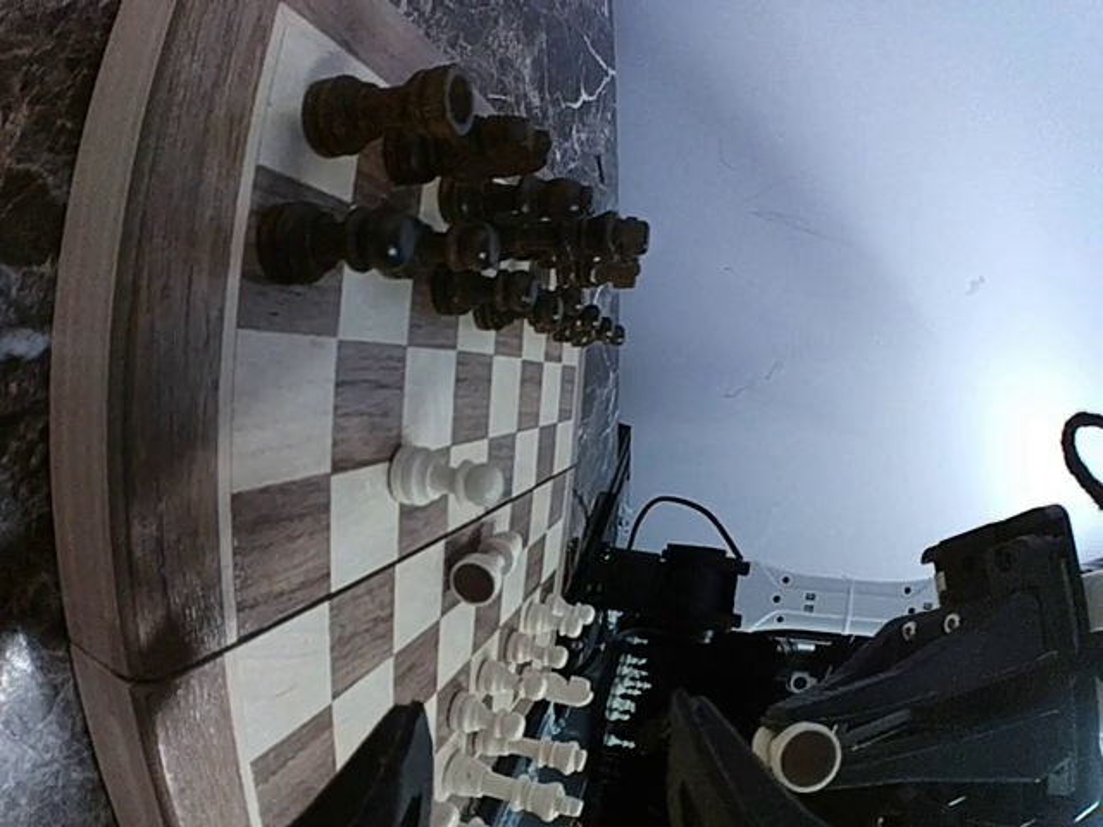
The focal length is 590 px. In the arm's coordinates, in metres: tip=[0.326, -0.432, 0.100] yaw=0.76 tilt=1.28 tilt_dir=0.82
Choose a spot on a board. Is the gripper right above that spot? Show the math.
Board: pixel (297, 612)
Spot straight below the gripper: (279, 650)
Error right in the picture ≈ 0.008 m
Error up in the picture ≈ 0.004 m
Picture right, in the arm's axes = (cos(yaw), sin(yaw)) = (cos(0.76), sin(0.76)) = (0.725, 0.689)
Picture up, in the arm's axes = (-sin(yaw), cos(yaw)) = (-0.689, 0.725)
Move = error right * picture right + error up * picture up = 0.008 * (0.725, 0.689) + 0.004 * (-0.689, 0.725) = (0.003, 0.008) m
Goal = tip + move = (0.326, -0.432) + (0.003, 0.008) = (0.329, -0.424) m
Distance to move = sqrt(0.003^2 + 0.008^2) = 0.009 m
Lined up (within 0.02 m)? 0.009 < 0.02, so yes
